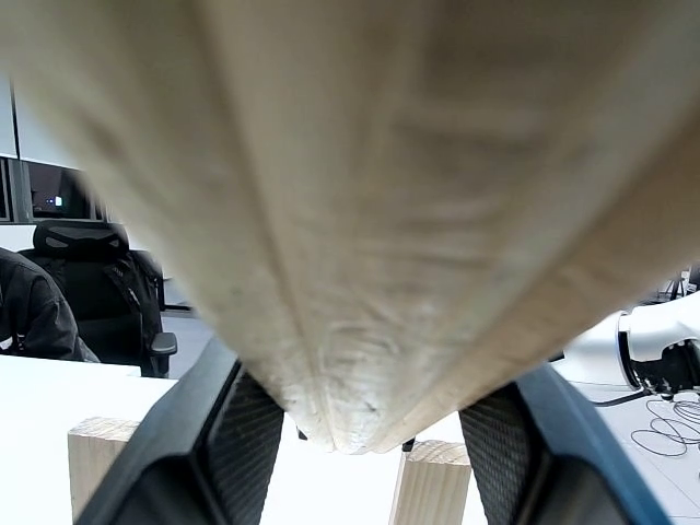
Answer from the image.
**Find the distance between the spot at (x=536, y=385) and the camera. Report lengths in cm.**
6.0cm

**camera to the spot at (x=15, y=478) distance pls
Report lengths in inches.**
16.4in

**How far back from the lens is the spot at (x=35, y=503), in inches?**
15.2in

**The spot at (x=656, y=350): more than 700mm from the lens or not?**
no

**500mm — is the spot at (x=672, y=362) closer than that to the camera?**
yes

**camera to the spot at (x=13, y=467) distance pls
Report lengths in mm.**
435mm

